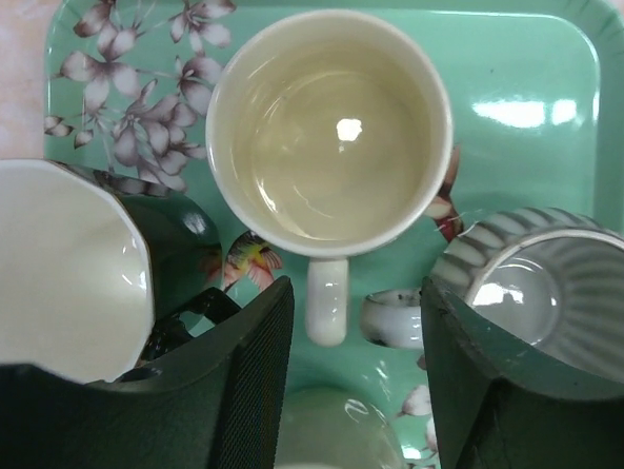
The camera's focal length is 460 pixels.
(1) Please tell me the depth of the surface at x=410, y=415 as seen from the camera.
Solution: about 251 millimetres
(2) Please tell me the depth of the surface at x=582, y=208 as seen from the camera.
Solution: about 237 millimetres
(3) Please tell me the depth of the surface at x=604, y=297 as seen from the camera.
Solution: about 205 millimetres
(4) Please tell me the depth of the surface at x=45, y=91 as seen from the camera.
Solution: about 253 millimetres
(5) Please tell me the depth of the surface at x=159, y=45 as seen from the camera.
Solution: about 258 millimetres
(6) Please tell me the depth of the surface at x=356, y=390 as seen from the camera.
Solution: about 254 millimetres
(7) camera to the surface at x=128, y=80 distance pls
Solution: about 261 millimetres
